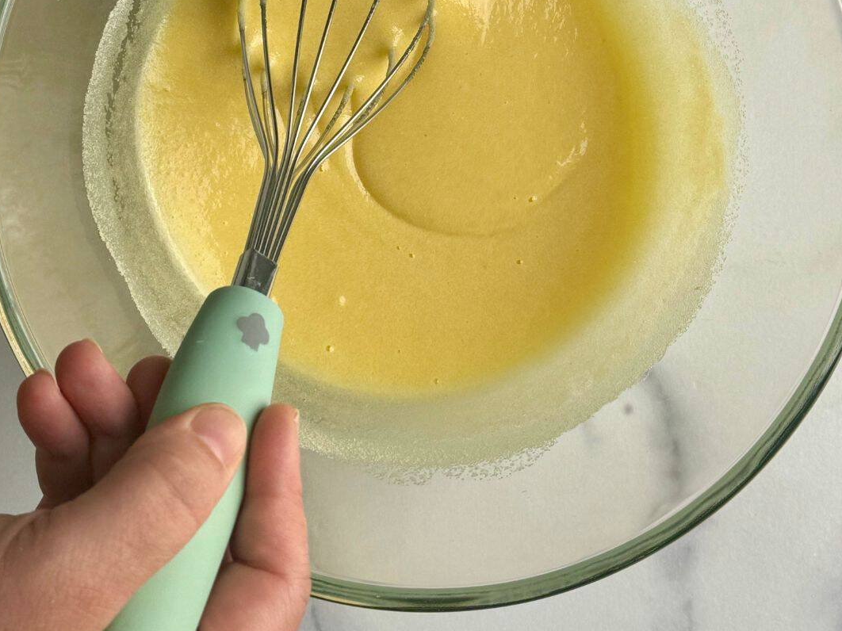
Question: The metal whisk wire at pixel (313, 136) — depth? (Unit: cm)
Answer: Around 47.0 cm

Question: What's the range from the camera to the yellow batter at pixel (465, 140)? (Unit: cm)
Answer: Around 46.5 cm

